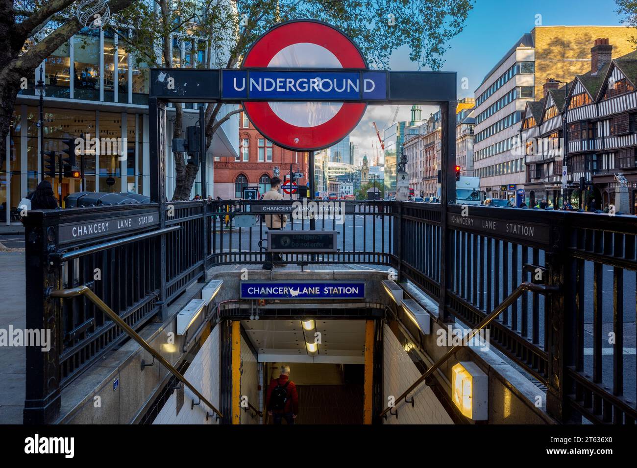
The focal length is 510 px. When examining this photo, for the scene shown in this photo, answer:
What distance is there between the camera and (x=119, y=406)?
3.84 m

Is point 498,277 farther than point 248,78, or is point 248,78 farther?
point 248,78

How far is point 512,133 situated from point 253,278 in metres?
77.7

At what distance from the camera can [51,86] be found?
29.7 meters

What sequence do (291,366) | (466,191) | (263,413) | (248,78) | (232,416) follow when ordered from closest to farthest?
(248,78), (232,416), (263,413), (291,366), (466,191)

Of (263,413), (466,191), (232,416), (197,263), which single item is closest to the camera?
(197,263)

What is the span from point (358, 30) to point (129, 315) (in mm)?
15199

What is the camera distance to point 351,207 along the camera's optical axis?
819 centimetres

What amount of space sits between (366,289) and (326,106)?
3.86 meters

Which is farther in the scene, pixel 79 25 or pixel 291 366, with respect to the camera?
pixel 291 366

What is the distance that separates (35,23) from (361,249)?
9417mm

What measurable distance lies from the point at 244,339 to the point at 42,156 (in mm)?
18117

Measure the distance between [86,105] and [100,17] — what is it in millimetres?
22419

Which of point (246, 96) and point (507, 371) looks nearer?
point (507, 371)

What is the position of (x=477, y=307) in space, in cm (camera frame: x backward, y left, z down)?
(-452, -140, 65)

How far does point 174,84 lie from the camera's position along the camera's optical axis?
17.3 ft

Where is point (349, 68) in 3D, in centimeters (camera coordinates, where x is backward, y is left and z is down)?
(-496, -30, -161)

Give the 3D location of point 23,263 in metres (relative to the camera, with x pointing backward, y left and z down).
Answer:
(-12.59, 7.25, 0.72)

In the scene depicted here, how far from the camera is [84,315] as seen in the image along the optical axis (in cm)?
370

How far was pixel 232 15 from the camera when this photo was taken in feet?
56.0

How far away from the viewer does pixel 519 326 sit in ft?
20.7

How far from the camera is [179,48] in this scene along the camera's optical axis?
26.8 m

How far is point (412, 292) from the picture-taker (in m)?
6.95
